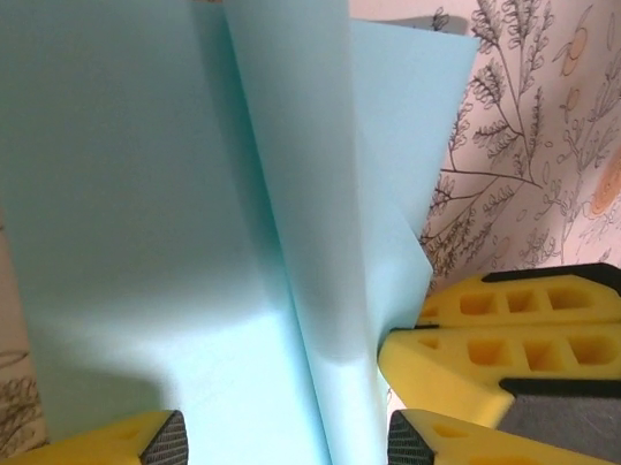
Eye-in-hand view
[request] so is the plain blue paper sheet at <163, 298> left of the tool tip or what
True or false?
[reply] True
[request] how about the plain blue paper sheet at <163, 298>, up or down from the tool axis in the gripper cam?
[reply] Up, as the camera sees it.
